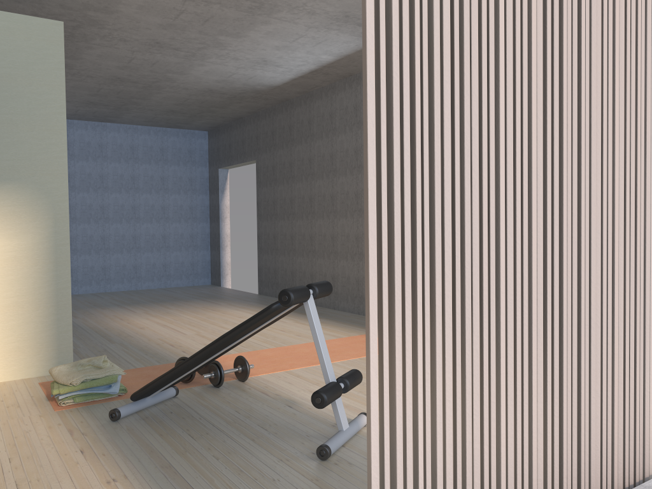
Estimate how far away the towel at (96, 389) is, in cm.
350.5
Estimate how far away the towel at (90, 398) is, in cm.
352.7
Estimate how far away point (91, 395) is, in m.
3.489
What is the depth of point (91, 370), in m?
3.446
